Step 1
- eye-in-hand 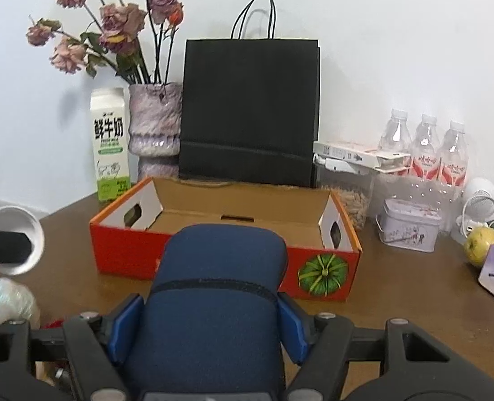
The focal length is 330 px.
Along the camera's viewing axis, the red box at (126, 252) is 38.3 centimetres out.
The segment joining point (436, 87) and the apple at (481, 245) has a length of 30.8 centimetres.
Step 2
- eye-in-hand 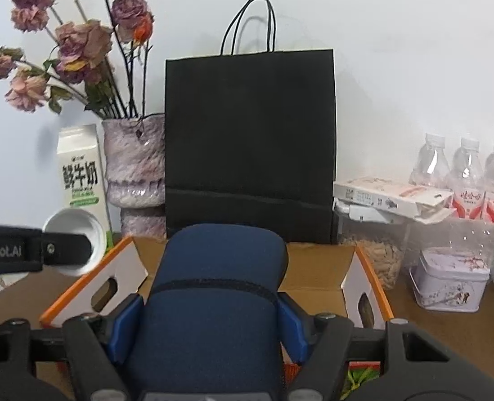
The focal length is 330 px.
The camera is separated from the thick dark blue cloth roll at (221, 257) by 14.4 centimetres.
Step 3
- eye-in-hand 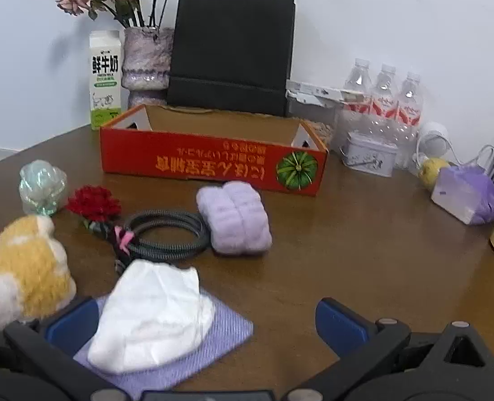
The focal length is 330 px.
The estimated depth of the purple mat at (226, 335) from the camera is 21.9 centimetres.
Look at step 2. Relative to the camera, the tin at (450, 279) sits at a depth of 37.6 centimetres.
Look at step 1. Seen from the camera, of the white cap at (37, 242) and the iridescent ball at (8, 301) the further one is the iridescent ball.
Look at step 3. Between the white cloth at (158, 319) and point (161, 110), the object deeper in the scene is point (161, 110).
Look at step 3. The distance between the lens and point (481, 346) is 6.7 centimetres.
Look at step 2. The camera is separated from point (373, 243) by 44.1 centimetres.
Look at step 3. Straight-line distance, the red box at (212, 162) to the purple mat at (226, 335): 28.4 centimetres.
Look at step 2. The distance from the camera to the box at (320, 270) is 44.5 centimetres.
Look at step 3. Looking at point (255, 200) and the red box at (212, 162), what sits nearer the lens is point (255, 200).
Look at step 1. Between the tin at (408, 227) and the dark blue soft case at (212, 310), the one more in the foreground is the dark blue soft case.
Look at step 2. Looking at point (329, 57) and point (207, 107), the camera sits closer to point (329, 57).
